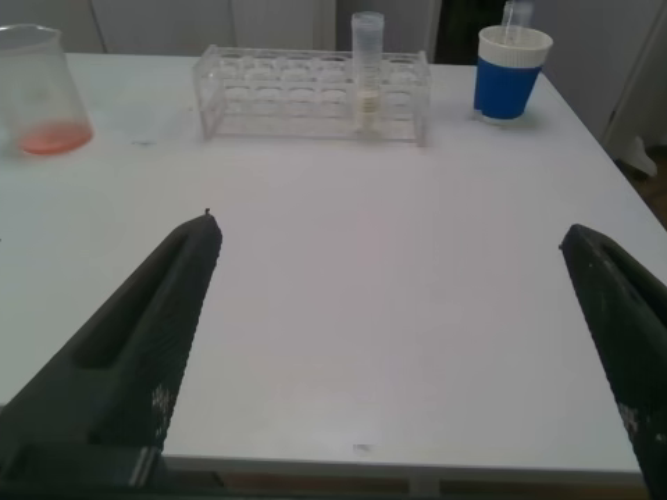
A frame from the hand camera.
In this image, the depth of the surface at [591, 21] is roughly 1.35 meters.
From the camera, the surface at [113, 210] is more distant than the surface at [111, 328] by 0.31 meters.
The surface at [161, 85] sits 0.60 meters from the camera.
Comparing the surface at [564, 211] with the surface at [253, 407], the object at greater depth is the surface at [564, 211].
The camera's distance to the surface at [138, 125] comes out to 0.52 meters.
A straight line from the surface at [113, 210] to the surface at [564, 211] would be 0.40 meters long.
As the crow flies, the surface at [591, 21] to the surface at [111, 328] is 1.68 meters.
